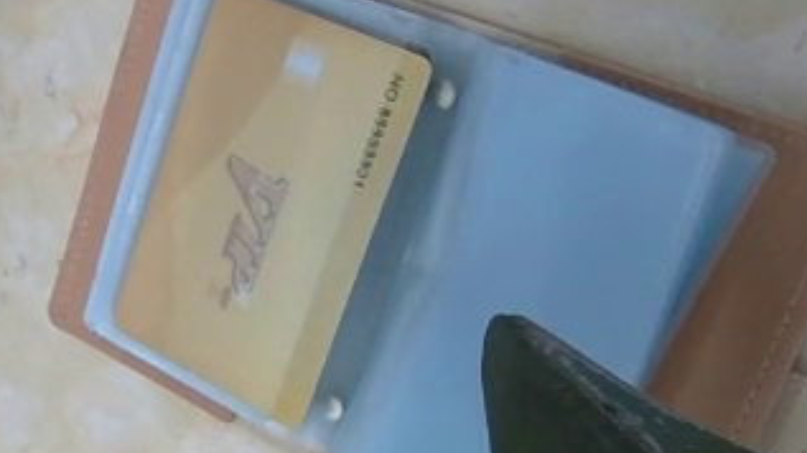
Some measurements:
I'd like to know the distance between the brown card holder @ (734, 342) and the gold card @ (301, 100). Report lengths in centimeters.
9.7
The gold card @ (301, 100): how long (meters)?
0.084
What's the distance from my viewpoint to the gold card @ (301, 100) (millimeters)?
236
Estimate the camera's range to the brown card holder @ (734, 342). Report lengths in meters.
0.203
